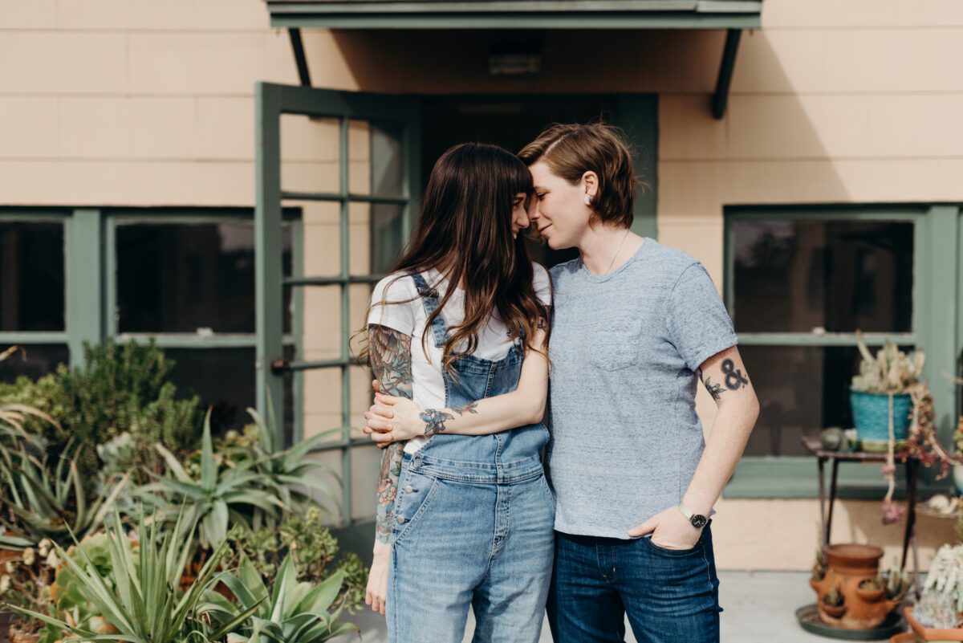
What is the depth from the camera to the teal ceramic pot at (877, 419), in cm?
426.6
